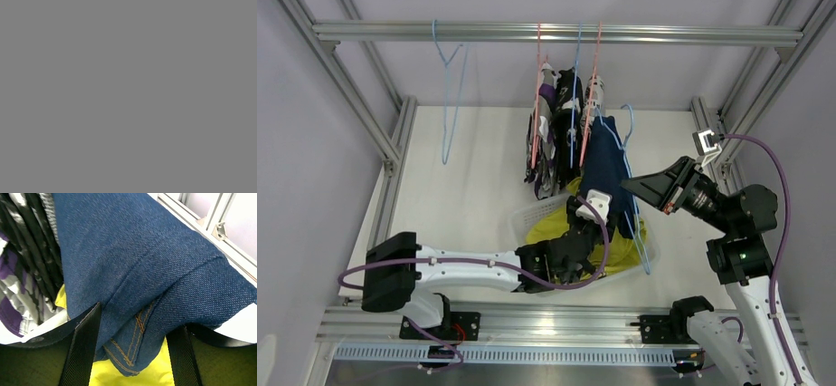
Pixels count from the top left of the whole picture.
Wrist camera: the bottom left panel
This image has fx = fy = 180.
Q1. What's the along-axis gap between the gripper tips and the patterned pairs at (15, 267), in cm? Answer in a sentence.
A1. Along where the gripper points, the separation between its tips and the patterned pairs at (15, 267) is 10.5 centimeters.

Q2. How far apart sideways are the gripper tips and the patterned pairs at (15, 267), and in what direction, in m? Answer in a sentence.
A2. Taken left-right from the claw, the patterned pairs at (15, 267) is located 0.172 meters to the left.

